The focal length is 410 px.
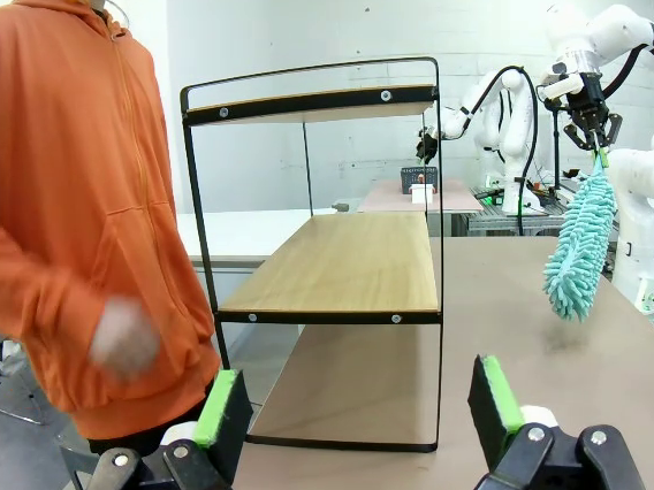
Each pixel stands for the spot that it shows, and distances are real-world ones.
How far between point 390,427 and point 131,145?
0.520 m

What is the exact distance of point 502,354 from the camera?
1.728 feet

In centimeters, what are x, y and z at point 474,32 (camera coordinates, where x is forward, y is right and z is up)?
(307.2, 124.4, 182.0)

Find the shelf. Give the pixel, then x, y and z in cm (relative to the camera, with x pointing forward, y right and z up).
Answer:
[349,263], at (46.2, 2.5, -2.1)

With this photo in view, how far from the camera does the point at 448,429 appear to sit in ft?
1.319

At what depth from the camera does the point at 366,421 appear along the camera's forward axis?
1.418 feet

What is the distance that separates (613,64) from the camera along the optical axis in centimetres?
288.3

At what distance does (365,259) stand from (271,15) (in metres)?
3.332

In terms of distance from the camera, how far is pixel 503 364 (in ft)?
1.656

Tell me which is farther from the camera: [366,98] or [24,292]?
[24,292]

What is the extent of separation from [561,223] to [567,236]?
150.0 cm

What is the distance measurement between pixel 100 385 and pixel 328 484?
13.90 inches

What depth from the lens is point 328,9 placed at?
316.2 centimetres

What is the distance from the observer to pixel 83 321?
43.4cm

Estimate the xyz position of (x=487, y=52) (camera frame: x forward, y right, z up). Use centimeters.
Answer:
(310.1, 135.3, 165.4)

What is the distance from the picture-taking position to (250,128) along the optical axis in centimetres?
277.6

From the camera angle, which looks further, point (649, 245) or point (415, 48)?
point (415, 48)
